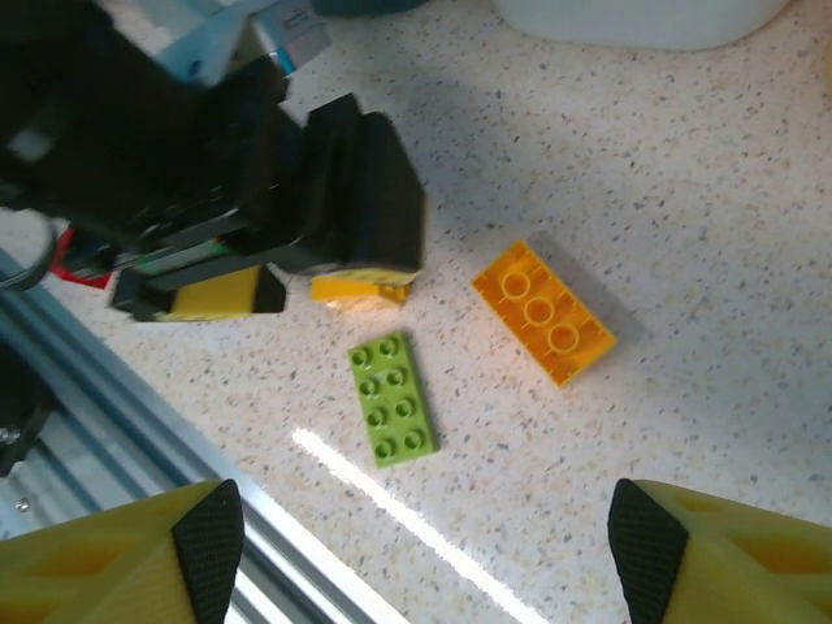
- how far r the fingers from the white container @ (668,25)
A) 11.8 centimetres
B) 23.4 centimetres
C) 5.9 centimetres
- B)
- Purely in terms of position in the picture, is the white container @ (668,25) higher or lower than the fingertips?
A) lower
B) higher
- B)
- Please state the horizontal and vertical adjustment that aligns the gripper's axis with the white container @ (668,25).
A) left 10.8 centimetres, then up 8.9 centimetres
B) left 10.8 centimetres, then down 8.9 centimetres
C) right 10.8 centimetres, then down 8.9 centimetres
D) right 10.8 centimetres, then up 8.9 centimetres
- D)
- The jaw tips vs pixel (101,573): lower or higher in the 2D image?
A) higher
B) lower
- A)
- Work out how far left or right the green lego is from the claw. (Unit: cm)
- left 1.4 centimetres
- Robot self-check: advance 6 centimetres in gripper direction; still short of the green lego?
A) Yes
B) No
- A)
